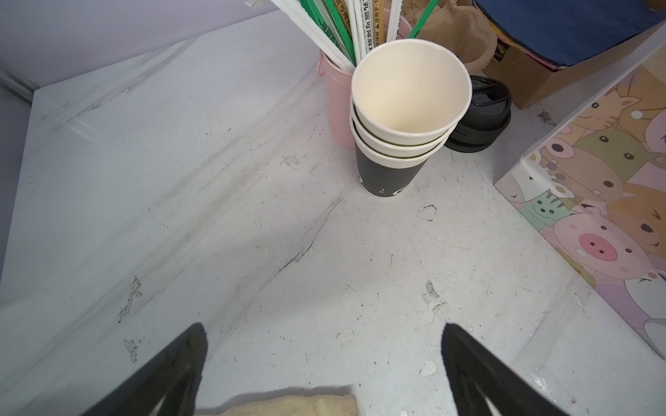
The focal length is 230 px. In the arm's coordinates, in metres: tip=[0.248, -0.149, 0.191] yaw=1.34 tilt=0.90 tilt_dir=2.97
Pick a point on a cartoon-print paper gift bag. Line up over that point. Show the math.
Cartoon-print paper gift bag: pixel (586, 187)
Where the gripper would land: (340, 325)
Error right in the picture ≈ 0.216 m
Error up in the picture ≈ 0.102 m
Picture right, in the arm's axes = (cos(yaw), sin(yaw)) = (cos(1.34), sin(1.34)) = (0.229, 0.973)
Picture up, in the arm's axes = (-sin(yaw), cos(yaw)) = (-0.973, 0.229)
Move = error right · picture right + error up · picture up = 0.216 · (0.229, 0.973) + 0.102 · (-0.973, 0.229) = (-0.050, 0.234) m
Goal = tip + move = (0.248, -0.149) + (-0.050, 0.234) = (0.198, 0.085) m
Length of the move = √((-0.050)² + 0.234²) = 0.239 m
Lined up to begin with (within 0.02 m)? 0.239 ≥ 0.02, so no
